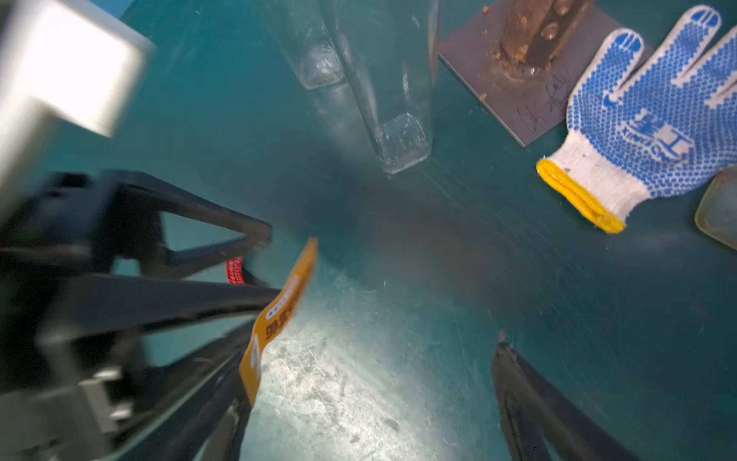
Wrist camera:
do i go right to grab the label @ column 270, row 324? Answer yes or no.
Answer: no
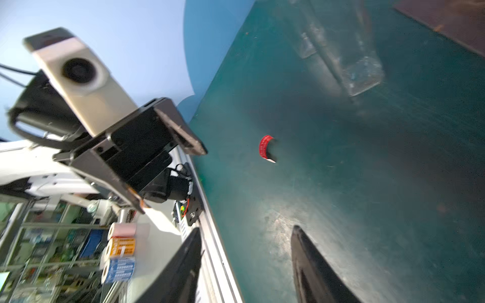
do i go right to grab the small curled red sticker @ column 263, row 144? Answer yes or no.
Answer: yes
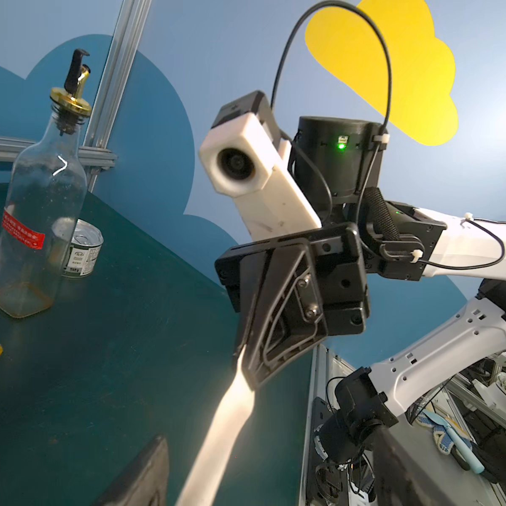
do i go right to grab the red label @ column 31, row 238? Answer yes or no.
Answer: no
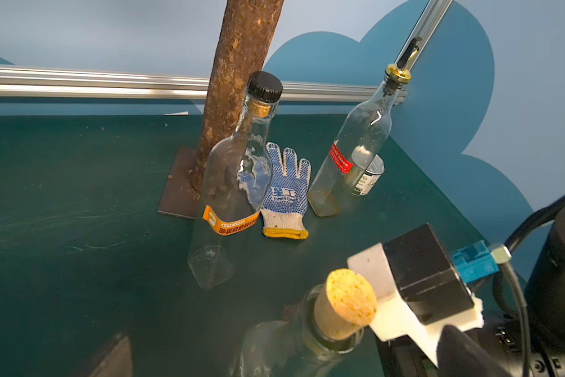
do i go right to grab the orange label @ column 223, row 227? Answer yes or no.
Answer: no
